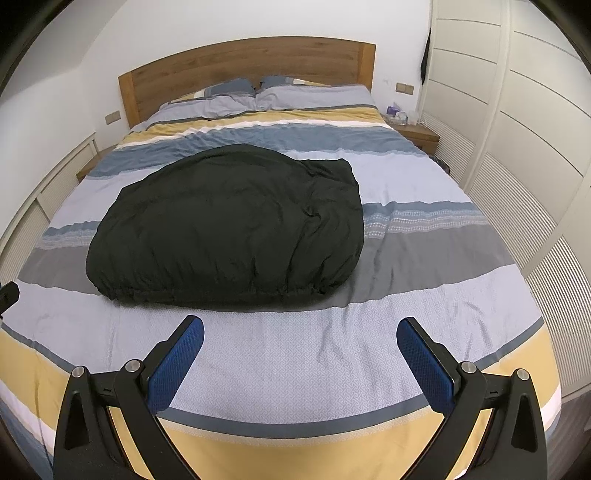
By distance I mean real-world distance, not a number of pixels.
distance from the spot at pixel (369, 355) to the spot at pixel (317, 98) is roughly 1.222 meters
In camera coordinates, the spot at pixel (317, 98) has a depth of 1.029 meters.
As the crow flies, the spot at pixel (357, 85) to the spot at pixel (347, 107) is 0.244 meters.
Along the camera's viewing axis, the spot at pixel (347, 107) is 1.032 meters out.
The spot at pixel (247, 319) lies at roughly 0.317 meters from the camera.
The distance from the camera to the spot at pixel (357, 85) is 1.074 meters.
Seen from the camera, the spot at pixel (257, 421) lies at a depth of 0.220 meters.
